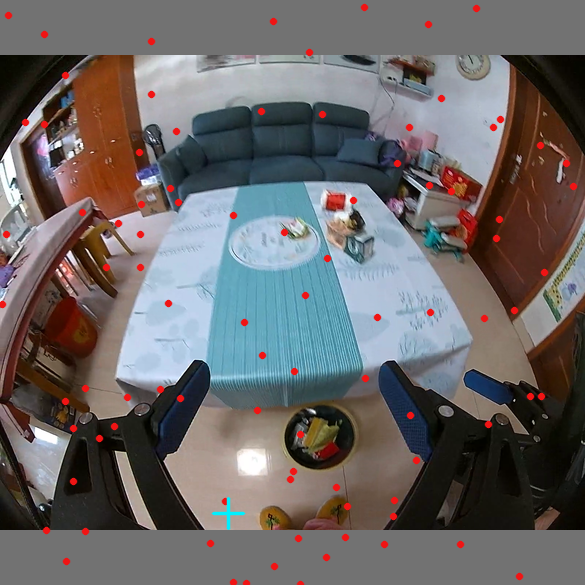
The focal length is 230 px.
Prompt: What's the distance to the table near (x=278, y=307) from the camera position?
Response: 37.4 cm

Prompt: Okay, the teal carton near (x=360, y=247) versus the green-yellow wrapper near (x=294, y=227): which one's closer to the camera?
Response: the teal carton

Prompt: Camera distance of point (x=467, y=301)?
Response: 122.7 cm

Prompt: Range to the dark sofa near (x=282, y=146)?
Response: 174.8 cm

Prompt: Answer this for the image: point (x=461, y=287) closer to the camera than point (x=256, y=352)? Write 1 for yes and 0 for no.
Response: 0

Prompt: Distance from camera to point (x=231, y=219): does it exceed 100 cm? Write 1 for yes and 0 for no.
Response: 0

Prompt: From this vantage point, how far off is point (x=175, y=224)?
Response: 55.7 cm

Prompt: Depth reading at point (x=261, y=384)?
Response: 30.3 cm

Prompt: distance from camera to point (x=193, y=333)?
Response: 34.1 cm

